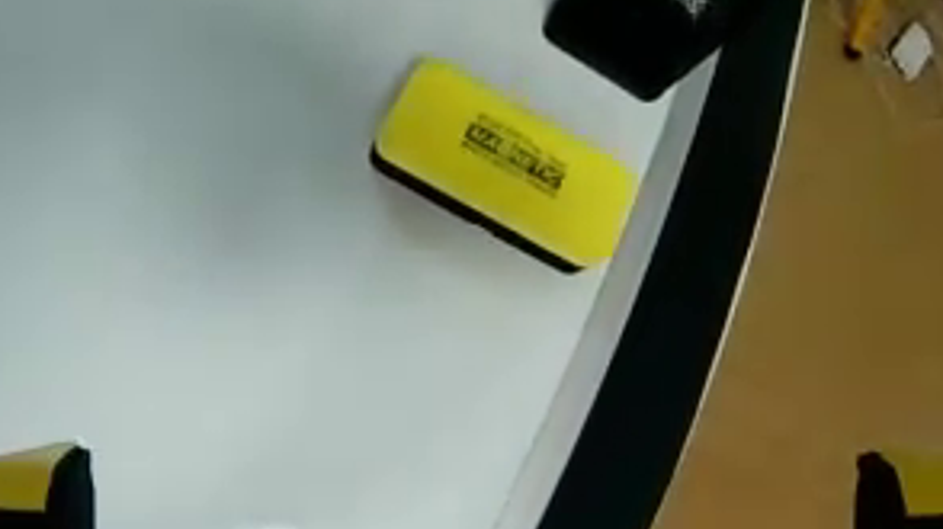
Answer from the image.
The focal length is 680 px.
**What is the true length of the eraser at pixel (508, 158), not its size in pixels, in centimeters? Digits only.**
11.2

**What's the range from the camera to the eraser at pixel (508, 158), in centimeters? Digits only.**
28.1

